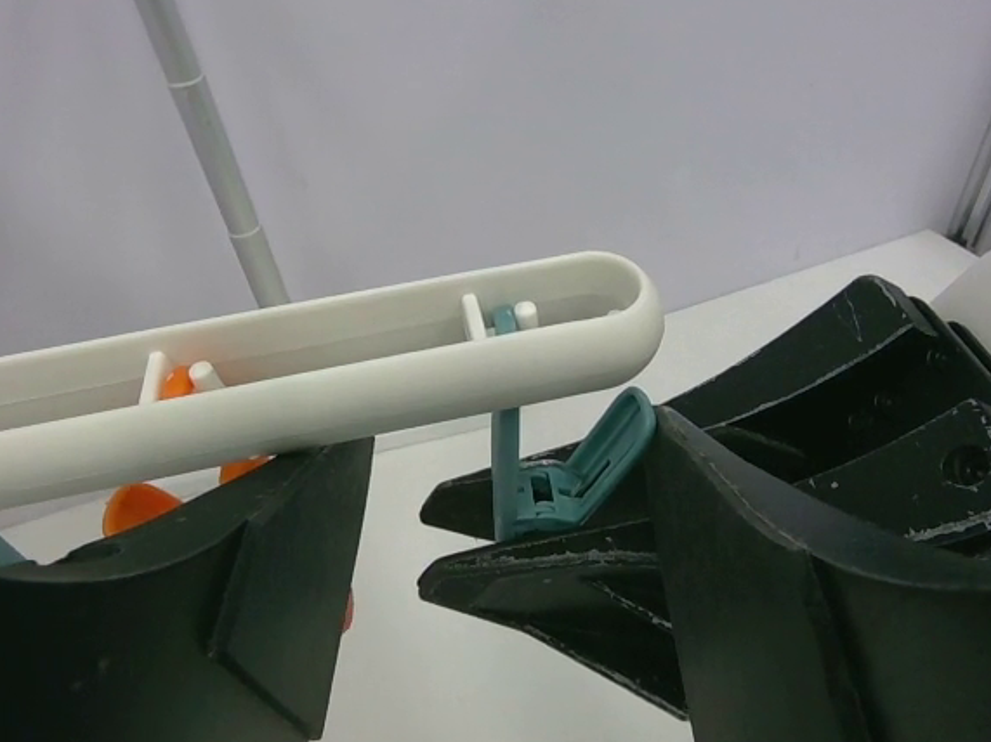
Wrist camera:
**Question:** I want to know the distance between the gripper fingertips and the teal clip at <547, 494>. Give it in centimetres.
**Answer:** 2.0 cm

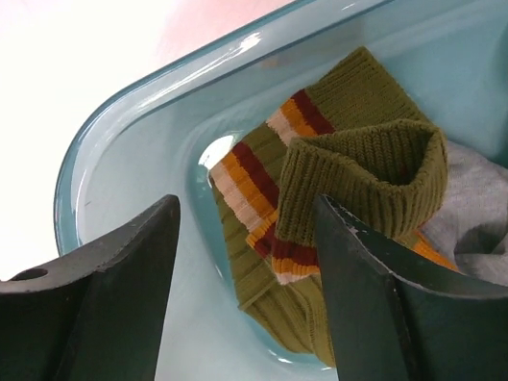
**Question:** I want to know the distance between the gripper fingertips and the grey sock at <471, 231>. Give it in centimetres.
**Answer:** 14.4 cm

